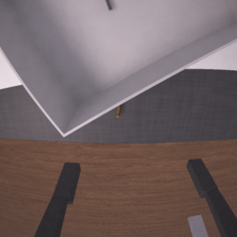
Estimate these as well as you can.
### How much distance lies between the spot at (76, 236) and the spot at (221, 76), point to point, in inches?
105.1 inches

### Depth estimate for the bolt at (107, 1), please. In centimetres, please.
12.8 centimetres

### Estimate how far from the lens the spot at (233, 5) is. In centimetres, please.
11.5 centimetres

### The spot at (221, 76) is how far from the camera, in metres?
0.169 metres

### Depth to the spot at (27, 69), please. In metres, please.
0.121 metres

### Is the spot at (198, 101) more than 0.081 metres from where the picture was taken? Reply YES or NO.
YES

